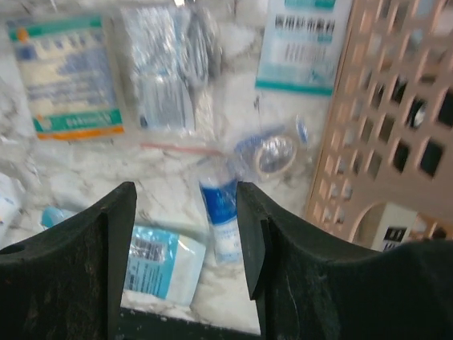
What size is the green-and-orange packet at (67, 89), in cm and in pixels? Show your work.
Real size ≈ 9.2 cm
Edge pixels: (58, 18), (74, 139)
Apparent size = √((74 − 58)² + (139 − 18)²) = 122 px
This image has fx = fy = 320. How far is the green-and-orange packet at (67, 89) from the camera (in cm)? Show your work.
Depth = focal length × real size / apparent size = 320 × 9.2 / 122 = 24.1 cm
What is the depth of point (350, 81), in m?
0.219
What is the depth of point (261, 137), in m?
0.261
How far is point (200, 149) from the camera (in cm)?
27.2
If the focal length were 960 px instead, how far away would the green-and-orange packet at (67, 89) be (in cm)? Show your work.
Depth = focal length × real size / apparent size = 960 × 9.2 / 122 = 72.4 cm
